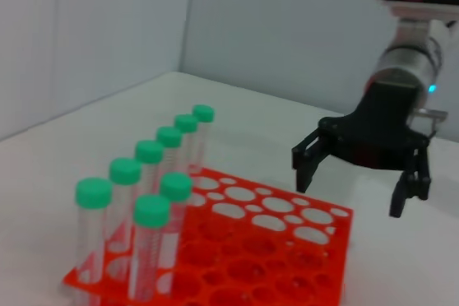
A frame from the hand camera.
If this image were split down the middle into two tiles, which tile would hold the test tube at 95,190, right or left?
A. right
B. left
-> B. left
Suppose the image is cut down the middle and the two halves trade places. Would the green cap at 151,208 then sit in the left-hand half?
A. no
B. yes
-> A. no
